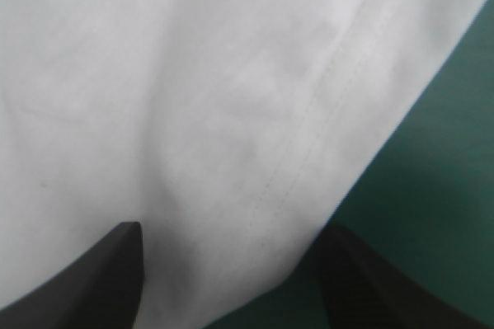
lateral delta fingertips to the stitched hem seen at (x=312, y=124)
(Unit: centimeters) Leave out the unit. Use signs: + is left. -2.1
